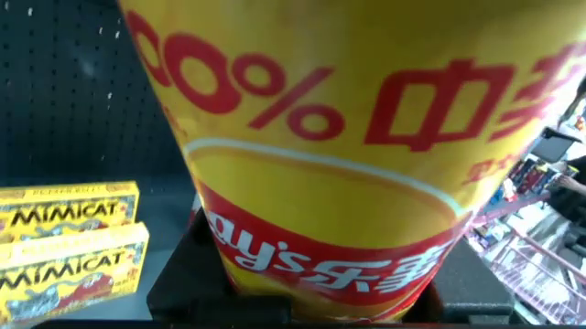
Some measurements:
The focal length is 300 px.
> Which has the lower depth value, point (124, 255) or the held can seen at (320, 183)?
The held can seen at (320, 183)
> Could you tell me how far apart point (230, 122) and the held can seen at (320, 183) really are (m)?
0.016m
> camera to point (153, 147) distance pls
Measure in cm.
57.4cm
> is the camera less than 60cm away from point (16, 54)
Yes
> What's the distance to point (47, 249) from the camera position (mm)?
324mm
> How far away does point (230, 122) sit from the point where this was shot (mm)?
44mm
